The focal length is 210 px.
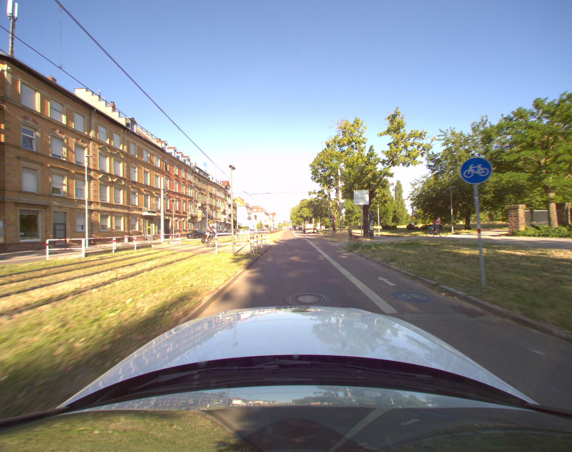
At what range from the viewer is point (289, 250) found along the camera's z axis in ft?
46.6

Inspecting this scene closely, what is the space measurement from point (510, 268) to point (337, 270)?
4.90 meters

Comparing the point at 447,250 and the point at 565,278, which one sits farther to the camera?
the point at 447,250

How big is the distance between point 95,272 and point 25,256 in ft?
50.3

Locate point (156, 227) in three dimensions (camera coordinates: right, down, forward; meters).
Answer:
(-22.92, 0.41, 36.64)

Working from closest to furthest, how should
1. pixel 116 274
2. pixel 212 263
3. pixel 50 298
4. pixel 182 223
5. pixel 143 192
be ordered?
1. pixel 50 298
2. pixel 116 274
3. pixel 212 263
4. pixel 143 192
5. pixel 182 223

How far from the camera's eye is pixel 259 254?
1105 centimetres

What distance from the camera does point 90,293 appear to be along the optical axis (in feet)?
15.5

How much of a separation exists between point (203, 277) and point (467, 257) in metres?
9.35

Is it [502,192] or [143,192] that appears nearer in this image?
[502,192]

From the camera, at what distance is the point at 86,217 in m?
20.3

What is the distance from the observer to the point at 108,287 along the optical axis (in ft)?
16.9

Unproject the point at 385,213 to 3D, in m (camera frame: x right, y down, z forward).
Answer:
(19.53, -2.21, 43.65)

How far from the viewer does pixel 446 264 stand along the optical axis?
283 inches

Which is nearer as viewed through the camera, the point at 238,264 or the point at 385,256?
the point at 238,264

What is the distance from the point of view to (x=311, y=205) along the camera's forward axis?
5899 cm

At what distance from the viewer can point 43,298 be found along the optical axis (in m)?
4.37

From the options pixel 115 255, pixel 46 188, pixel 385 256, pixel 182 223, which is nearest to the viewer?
pixel 385 256

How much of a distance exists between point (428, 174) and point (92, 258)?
104 feet

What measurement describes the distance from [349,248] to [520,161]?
1454 centimetres

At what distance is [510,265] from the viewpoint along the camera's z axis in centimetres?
645

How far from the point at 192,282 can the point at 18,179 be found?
25153 millimetres

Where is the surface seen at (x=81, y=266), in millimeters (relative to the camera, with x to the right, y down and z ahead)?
(-8676, 1702, 8890)
